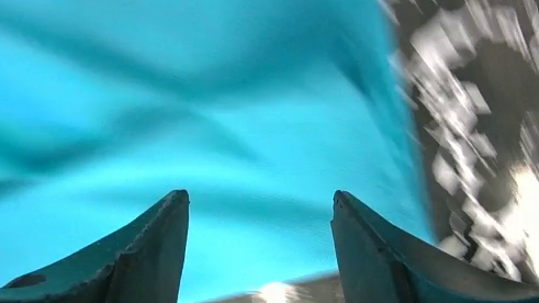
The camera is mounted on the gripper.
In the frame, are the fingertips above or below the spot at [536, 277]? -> Above.
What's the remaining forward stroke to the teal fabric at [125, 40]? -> 6.8 centimeters.
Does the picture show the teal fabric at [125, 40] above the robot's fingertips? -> Yes.
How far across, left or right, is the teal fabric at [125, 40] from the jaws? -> 5.5 centimeters left.
